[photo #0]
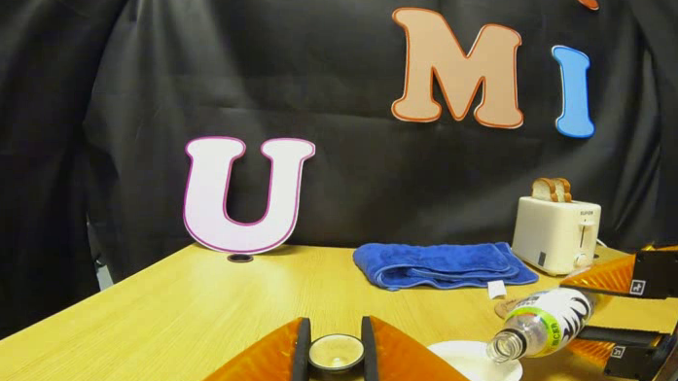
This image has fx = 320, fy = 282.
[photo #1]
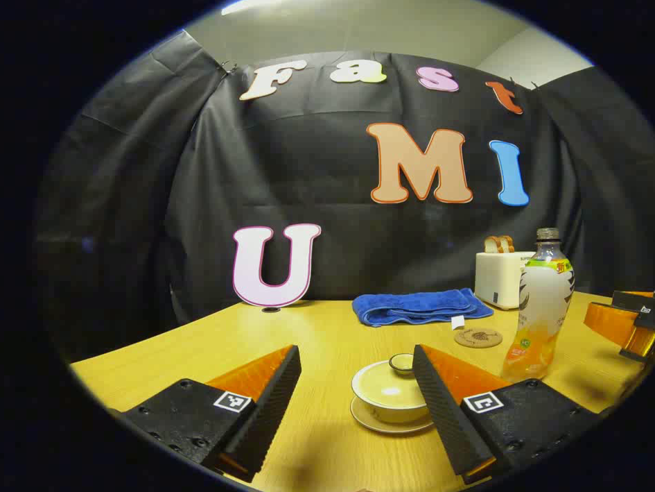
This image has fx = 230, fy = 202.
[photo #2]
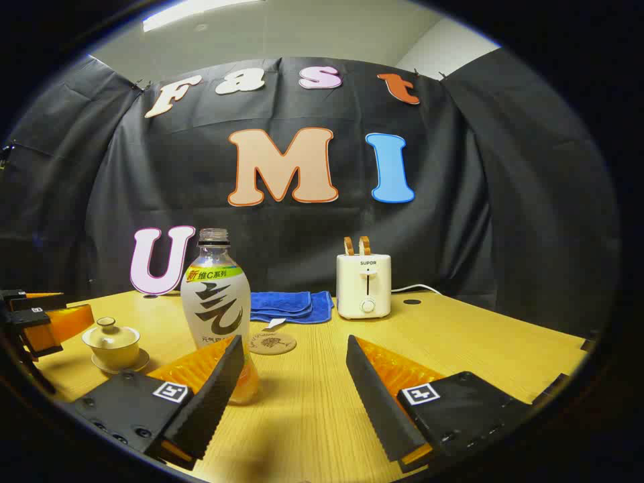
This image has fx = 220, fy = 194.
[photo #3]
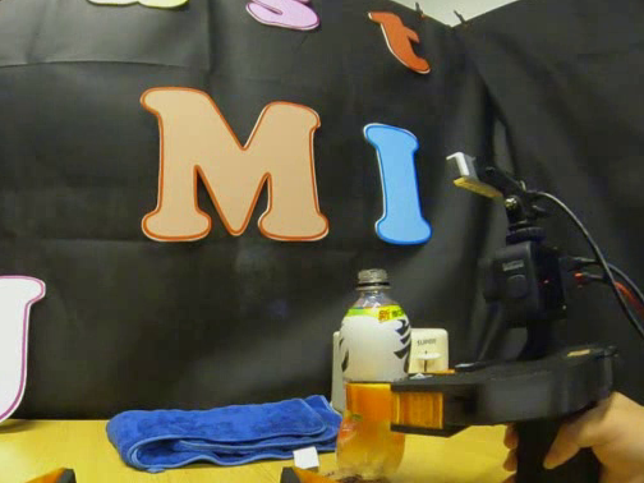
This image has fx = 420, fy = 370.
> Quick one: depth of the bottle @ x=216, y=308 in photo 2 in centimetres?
Roughly 14.9 centimeters from the viewpoint.
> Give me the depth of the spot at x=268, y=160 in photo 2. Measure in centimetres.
Somewhere near 72.9 centimeters.
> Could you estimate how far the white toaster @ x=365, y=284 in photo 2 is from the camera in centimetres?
It's about 47.3 centimeters away.
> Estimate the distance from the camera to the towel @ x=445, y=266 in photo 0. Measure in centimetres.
About 53.3 centimeters from the camera.
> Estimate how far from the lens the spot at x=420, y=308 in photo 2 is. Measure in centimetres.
The spot at x=420, y=308 in photo 2 sits about 53.4 centimeters away.
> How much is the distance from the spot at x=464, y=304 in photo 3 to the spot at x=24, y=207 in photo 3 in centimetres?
Roughly 93.6 centimeters.
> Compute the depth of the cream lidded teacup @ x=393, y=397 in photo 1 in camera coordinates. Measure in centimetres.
The camera is 11.6 centimeters from the cream lidded teacup @ x=393, y=397 in photo 1.
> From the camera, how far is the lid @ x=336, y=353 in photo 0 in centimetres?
It's roughly 11.1 centimeters from the lens.
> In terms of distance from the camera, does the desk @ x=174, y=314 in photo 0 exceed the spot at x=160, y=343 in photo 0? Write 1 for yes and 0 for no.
1
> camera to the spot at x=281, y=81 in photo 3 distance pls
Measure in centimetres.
It's roughly 83.8 centimeters from the lens.
